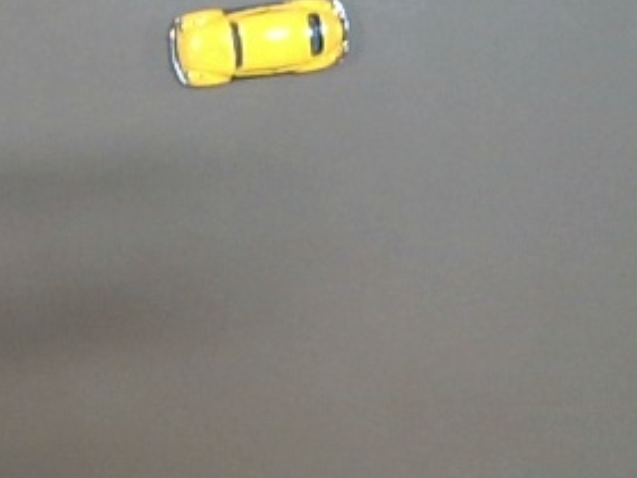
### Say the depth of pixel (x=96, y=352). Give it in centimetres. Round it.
61 cm

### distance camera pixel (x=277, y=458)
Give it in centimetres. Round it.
64 cm

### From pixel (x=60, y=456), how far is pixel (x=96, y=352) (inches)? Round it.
3 in

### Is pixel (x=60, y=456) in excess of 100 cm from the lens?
no

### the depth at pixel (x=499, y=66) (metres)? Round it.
0.60 m

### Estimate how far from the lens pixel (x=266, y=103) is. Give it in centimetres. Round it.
58 cm

